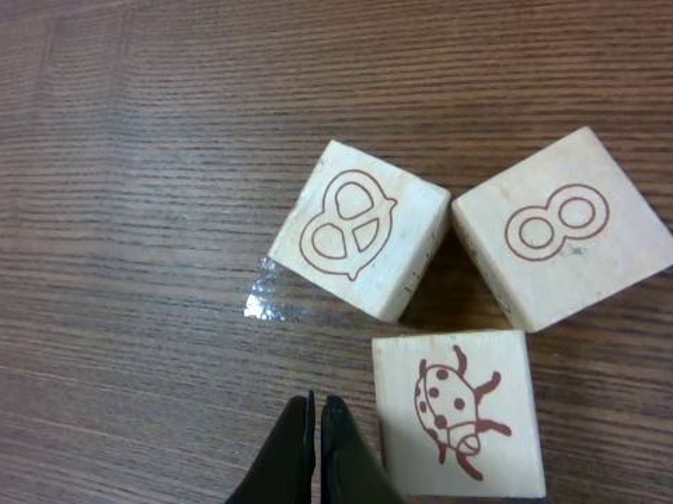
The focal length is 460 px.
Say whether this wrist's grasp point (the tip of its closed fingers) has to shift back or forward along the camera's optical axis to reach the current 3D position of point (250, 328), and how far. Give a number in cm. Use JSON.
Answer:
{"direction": "forward", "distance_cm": 3.8}

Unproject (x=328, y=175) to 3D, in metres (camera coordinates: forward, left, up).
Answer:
(0.100, 0.002, 0.017)

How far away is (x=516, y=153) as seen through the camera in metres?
0.121

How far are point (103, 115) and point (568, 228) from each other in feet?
0.499

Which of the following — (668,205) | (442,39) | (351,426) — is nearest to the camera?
(351,426)

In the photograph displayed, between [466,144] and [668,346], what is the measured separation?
0.068 meters

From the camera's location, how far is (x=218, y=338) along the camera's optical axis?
0.441 ft

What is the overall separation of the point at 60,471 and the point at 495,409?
136mm

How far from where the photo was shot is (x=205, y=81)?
0.490 ft

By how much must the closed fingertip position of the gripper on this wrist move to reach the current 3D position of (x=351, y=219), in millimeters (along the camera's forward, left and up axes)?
(3, -7, 42)

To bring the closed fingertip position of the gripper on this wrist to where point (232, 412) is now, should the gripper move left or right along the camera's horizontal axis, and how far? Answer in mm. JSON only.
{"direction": "left", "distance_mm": 26}

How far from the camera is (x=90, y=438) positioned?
14.0cm

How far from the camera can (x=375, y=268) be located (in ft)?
0.312

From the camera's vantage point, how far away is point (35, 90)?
16.9 cm

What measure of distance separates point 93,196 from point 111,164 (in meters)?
0.013

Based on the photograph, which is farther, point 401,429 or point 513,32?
point 513,32

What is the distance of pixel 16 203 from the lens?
0.534 ft

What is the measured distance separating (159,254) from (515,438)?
0.370 feet

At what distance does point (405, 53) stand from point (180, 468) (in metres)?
0.138

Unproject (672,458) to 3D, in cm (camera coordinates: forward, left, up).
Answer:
(10.3, -7.4, -4.6)

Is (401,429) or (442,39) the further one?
(442,39)

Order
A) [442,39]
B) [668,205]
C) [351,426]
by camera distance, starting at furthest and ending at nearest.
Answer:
[442,39] > [668,205] > [351,426]

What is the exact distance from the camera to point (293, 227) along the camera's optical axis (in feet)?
0.330

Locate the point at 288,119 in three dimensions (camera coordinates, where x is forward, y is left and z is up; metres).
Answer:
(0.140, 0.015, 0.041)

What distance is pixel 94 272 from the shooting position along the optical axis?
0.489 ft

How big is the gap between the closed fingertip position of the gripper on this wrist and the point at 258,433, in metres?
0.040
